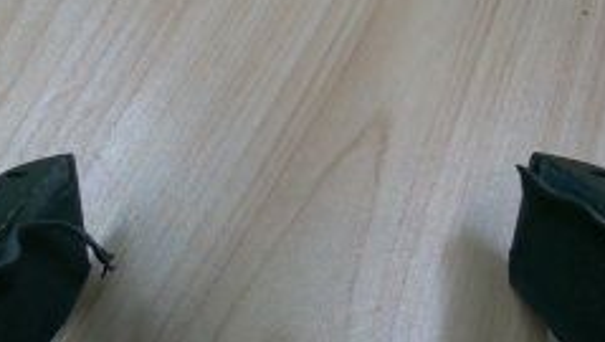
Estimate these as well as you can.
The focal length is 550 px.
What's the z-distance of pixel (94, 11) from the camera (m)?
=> 0.125 m
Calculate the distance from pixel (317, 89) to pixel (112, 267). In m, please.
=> 0.055 m
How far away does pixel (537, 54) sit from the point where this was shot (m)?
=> 0.127 m
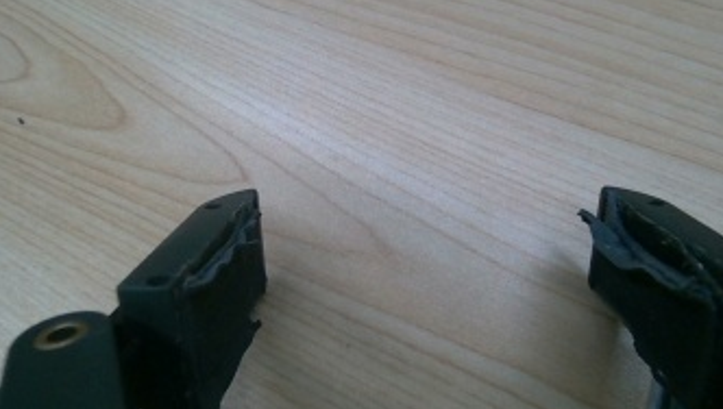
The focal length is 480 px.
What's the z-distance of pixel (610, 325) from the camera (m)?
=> 0.099 m
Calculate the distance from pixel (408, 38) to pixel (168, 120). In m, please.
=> 0.072 m
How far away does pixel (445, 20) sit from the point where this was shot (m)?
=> 0.143 m
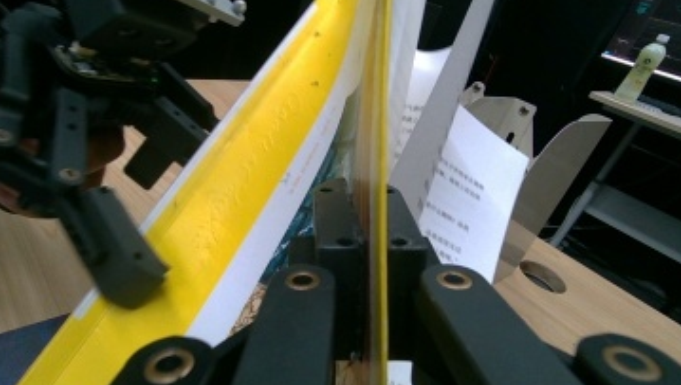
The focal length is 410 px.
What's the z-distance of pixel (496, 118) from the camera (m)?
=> 0.416 m
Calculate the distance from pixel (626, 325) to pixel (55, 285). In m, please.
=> 0.491 m
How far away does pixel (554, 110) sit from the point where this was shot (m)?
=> 1.674 m
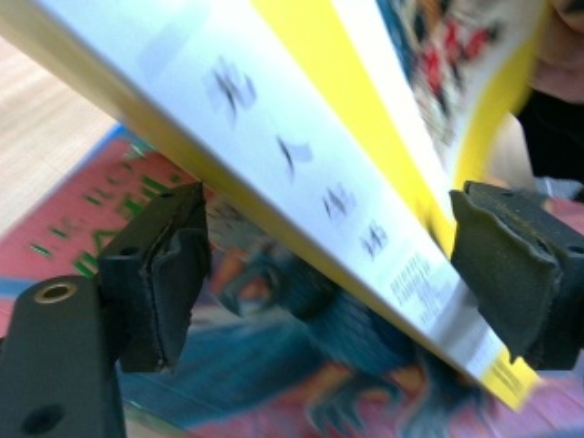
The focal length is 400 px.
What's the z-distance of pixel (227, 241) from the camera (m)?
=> 0.155 m
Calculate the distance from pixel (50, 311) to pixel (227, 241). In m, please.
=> 0.088 m
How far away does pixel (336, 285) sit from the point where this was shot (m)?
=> 0.150 m
